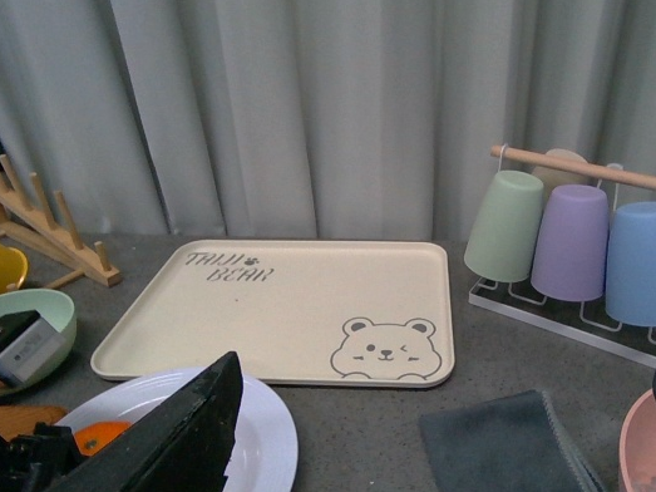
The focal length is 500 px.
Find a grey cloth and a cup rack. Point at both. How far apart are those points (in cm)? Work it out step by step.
Grey cloth: at (517, 485), depth ≈ 39.1 cm
Cup rack: at (585, 321), depth ≈ 56.3 cm
Gap in the image plane ≈ 15.7 cm
Depth gap = 56.3 - 39.1 = 17.2 cm
Distance = sqrt(gap in the image plane^2 + depth gap^2) = sqrt(15.7^2 + 17.2^2) = 23.3 cm
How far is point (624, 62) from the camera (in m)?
0.655
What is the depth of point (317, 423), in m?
0.460
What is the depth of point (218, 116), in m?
0.687
